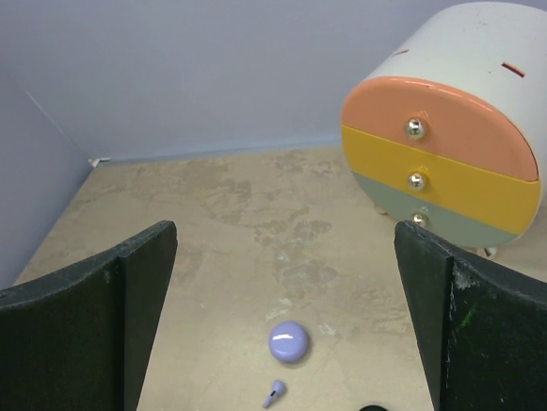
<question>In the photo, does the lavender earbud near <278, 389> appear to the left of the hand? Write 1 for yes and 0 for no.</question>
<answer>1</answer>
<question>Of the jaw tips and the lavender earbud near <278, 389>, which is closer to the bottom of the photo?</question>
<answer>the lavender earbud near <278, 389></answer>
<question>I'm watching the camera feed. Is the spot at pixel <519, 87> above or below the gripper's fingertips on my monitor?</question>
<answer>above</answer>
